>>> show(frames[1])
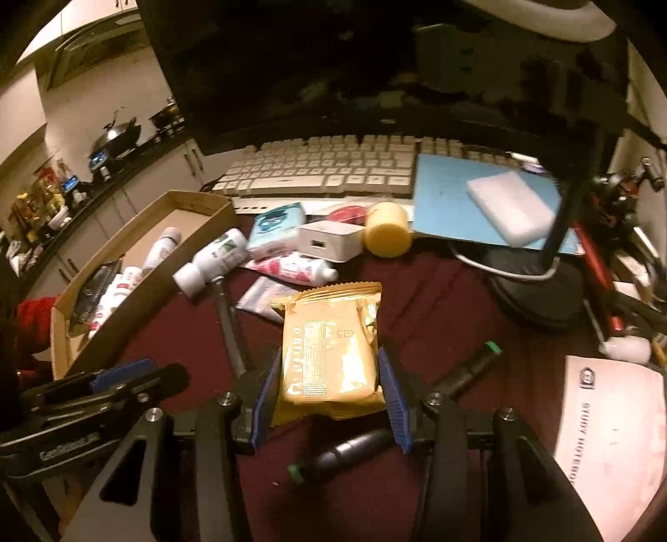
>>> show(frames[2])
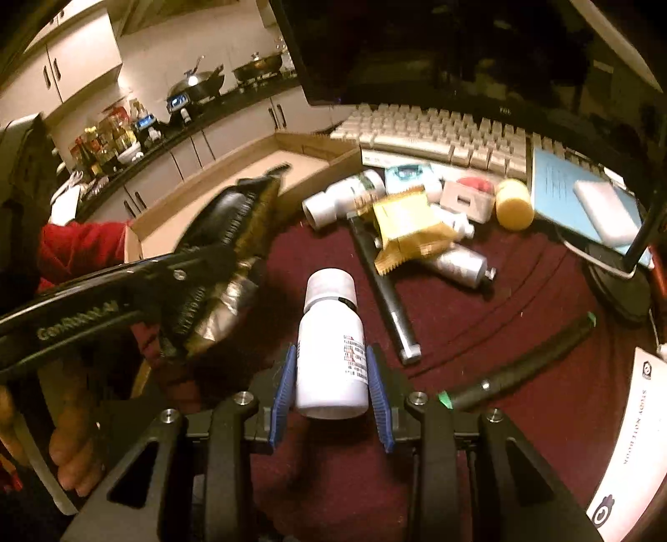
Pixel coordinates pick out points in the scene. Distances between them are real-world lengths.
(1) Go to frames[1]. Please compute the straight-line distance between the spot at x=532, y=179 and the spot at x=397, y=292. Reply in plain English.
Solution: Estimated: 20.9 centimetres.
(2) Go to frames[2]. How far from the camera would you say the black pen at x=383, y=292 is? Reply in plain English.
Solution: Looks like 17.2 centimetres.
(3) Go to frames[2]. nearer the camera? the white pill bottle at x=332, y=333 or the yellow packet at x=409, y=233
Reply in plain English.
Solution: That's the white pill bottle.
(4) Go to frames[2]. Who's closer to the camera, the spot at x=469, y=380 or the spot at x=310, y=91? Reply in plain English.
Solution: Pretty sure it's the spot at x=469, y=380.
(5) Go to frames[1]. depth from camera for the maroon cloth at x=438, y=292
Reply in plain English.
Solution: 18.8 centimetres.
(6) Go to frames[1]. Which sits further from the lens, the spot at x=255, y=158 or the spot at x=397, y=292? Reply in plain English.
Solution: The spot at x=255, y=158, by depth.
